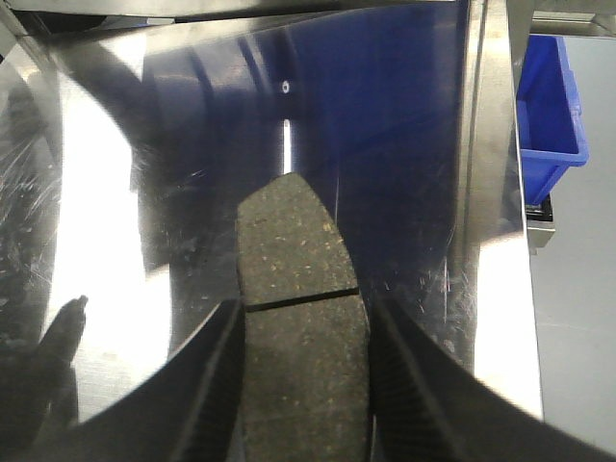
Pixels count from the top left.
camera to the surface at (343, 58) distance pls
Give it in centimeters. 47.2 centimeters.
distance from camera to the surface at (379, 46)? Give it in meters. 0.472 meters.
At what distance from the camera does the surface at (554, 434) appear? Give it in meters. 0.064 meters.
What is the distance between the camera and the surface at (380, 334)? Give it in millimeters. 109 millimeters.
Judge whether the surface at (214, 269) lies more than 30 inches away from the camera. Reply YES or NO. NO.
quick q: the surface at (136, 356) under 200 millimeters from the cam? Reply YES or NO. NO.
